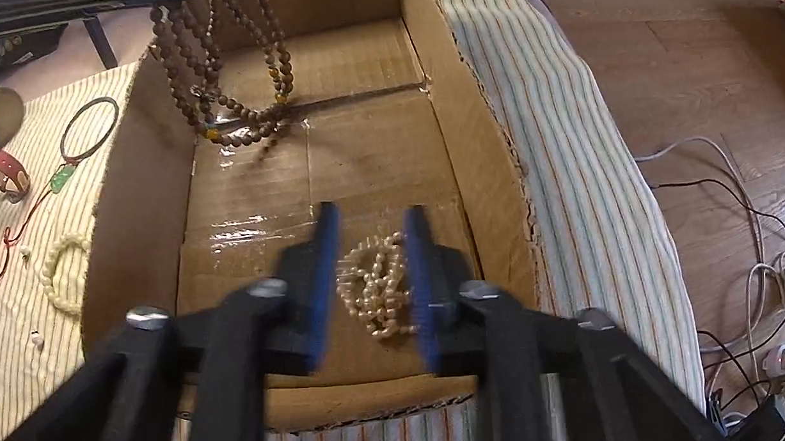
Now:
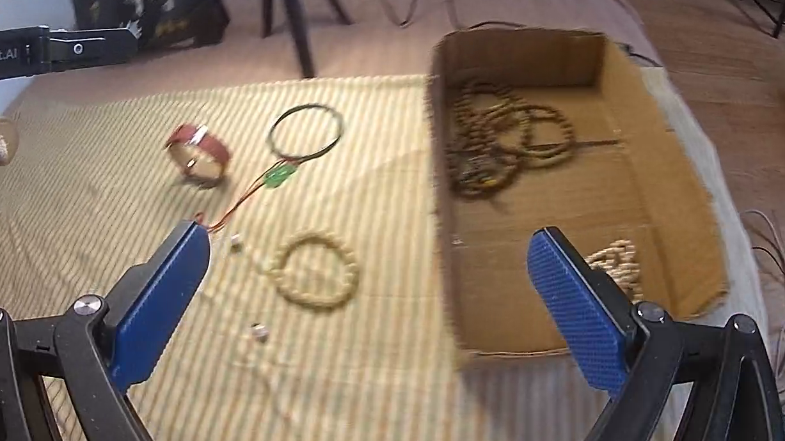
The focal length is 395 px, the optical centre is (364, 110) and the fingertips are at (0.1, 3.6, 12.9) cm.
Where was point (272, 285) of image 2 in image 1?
[46, 294]
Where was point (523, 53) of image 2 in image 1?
out of view
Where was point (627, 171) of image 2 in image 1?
[432, 123]
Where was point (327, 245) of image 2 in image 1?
[81, 250]
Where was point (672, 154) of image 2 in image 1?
[470, 94]
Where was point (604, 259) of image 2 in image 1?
[364, 262]
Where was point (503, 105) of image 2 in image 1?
[264, 60]
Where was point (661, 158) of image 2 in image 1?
[461, 101]
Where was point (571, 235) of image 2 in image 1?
[342, 221]
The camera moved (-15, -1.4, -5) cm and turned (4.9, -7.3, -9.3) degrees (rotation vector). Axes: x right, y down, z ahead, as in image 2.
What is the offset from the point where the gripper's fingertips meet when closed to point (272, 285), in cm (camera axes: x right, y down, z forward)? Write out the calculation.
In image 1: (46, 294)
Lens distortion: too large to triangulate
Estimated depth ≈ 24.9 cm
Right of the camera ≈ -6.3 cm
Down from the camera ≈ 12.1 cm
Offset = (right, down, depth) - fingertips = (-6.3, 12.1, 24.9) - (0.1, 3.6, 12.9) = (-6.4, 8.5, 12.0) cm
Would the fingertips close on that exact spot? no
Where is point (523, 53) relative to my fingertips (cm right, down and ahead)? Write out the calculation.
In image 1: out of view, so can't triangulate
Estimated depth ≈ 33.5 cm
Right of the camera ≈ 14.4 cm
Down from the camera ≈ -5.2 cm
Offset = (right, down, depth) - fingertips = (14.4, -5.2, 33.5) - (0.1, 3.6, 12.9) = (14.3, -8.8, 20.6) cm
Would the fingertips close on that exact spot? no
